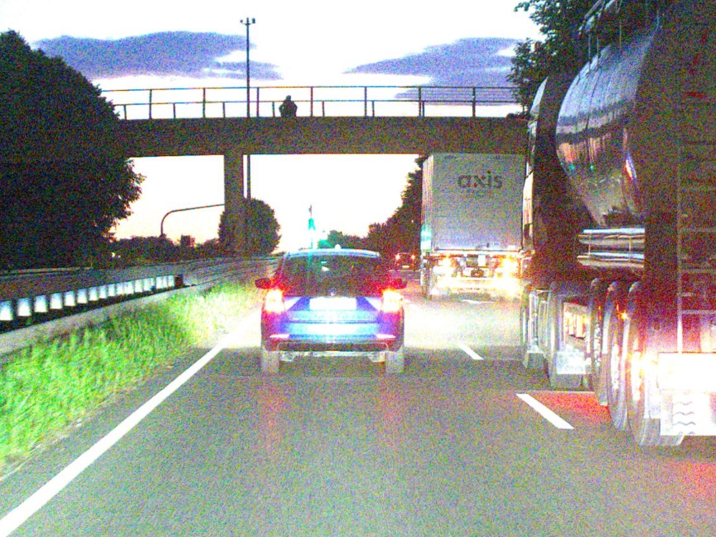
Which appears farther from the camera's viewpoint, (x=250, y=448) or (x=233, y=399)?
(x=233, y=399)

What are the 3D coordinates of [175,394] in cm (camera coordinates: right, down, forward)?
(-175, 120, 2099)

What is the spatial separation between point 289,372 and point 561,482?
11141mm

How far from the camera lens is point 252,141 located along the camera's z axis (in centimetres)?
7473

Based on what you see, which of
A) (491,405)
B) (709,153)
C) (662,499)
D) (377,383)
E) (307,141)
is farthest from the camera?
(307,141)

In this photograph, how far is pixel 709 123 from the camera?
1549 cm

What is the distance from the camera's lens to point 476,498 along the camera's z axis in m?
12.8

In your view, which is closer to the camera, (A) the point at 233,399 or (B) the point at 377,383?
(A) the point at 233,399

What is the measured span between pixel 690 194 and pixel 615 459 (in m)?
2.46

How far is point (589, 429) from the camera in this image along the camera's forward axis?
17631 mm

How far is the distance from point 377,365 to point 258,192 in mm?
49118

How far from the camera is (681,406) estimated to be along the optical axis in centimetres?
1527

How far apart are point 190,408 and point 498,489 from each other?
6.53 m

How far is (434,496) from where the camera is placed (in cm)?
1279

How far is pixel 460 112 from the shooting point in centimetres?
7297

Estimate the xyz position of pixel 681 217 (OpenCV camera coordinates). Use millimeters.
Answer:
(2534, -391, 17179)

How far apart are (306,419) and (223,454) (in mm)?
3092

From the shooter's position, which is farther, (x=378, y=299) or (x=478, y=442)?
(x=378, y=299)

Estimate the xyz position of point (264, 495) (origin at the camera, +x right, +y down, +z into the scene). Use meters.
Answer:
(-0.55, 1.33, 12.95)

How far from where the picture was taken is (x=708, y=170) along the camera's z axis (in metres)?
16.1

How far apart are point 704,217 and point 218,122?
57.4m

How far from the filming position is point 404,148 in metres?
78.2

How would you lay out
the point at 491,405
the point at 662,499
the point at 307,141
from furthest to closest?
the point at 307,141, the point at 491,405, the point at 662,499
